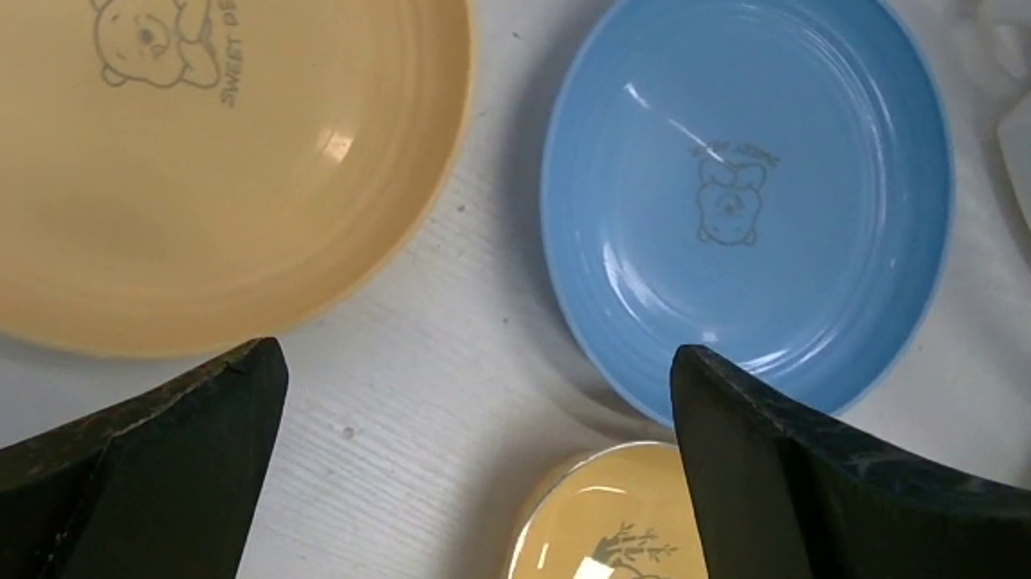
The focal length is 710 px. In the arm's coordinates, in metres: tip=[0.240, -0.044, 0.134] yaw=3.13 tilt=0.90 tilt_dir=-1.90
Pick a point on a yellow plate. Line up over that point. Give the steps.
Yellow plate: at (208, 51)
Spot straight below the gripper: (370, 311)
Error right in the picture ≈ -0.054 m
Error up in the picture ≈ 0.088 m
Picture right, in the arm's axes = (cos(yaw), sin(yaw)) = (cos(3.13), sin(3.13)) = (-1.000, 0.012)
Picture up, in the arm's axes = (-sin(yaw), cos(yaw)) = (-0.012, -1.000)
Move = error right × picture right + error up × picture up = -0.054 × (-1.000, 0.012) + 0.088 × (-0.012, -1.000) = (0.053, -0.089) m
Target = tip + move = (0.240, -0.044) + (0.053, -0.089) = (0.293, -0.133) m
Length of the move = √(0.053² + (-0.089)²) = 0.104 m
Lined up already (within 0.02 m)? 0.104 ≥ 0.02, so no
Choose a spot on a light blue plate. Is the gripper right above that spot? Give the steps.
Light blue plate: at (748, 177)
Spot straight below the gripper: (370, 311)
Error right in the picture ≈ 0.161 m
Error up in the picture ≈ 0.054 m
Picture right, in the arm's axes = (cos(yaw), sin(yaw)) = (cos(3.13), sin(3.13)) = (-1.000, 0.012)
Picture up, in the arm's axes = (-sin(yaw), cos(yaw)) = (-0.012, -1.000)
Move = error right × picture right + error up × picture up = 0.161 × (-1.000, 0.012) + 0.054 × (-0.012, -1.000) = (-0.162, -0.052) m
Target = tip + move = (0.240, -0.044) + (-0.162, -0.052) = (0.078, -0.096) m
Length of the move = √((-0.162)² + (-0.052)²) = 0.170 m
Lined up (within 0.02 m)? 0.170 ≥ 0.02, so no
